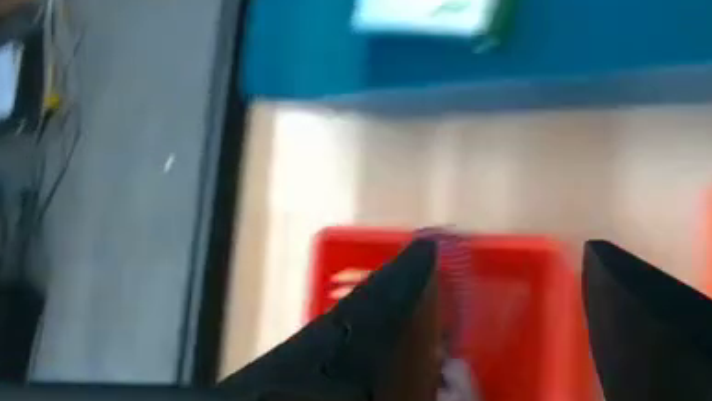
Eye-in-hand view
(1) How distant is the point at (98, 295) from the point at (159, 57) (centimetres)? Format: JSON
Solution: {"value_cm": 88.4}
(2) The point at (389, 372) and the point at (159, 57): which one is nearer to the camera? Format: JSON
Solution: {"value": "point at (389, 372)"}
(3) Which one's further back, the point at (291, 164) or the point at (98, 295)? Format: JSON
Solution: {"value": "point at (98, 295)"}
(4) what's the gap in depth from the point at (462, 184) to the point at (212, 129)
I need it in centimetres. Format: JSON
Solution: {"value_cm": 11.7}
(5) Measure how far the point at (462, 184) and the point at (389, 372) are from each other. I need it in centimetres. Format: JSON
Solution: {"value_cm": 21.6}
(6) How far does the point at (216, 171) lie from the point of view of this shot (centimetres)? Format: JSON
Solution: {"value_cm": 38.1}
